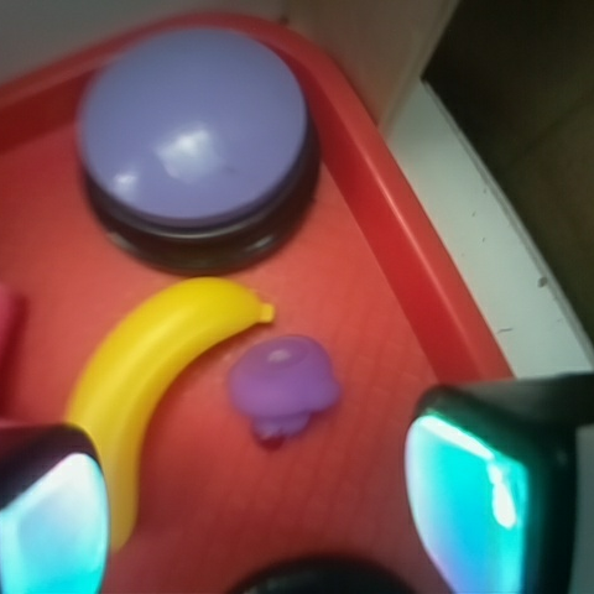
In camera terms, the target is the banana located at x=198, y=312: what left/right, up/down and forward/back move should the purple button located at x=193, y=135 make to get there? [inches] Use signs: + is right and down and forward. [0.1, 2.1, 0.1]
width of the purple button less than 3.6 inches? Yes
